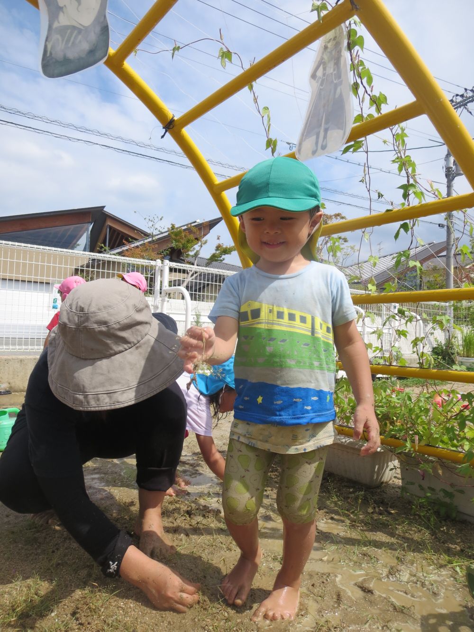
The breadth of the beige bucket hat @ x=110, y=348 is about 0.286 m.
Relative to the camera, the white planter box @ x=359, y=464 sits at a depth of 1.695 m.
